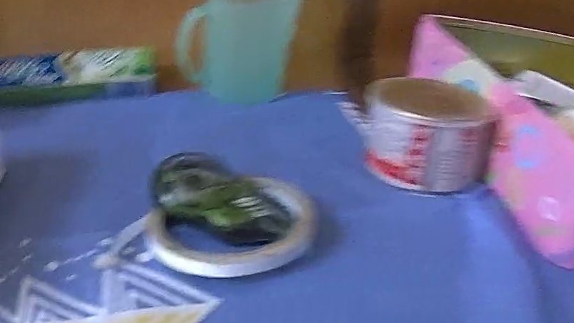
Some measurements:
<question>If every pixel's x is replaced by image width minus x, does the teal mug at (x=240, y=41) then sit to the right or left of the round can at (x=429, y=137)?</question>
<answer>right</answer>
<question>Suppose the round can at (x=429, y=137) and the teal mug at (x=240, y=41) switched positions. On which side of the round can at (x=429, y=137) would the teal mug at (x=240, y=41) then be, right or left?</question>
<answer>right</answer>
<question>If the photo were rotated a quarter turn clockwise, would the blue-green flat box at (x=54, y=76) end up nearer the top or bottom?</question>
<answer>top</answer>
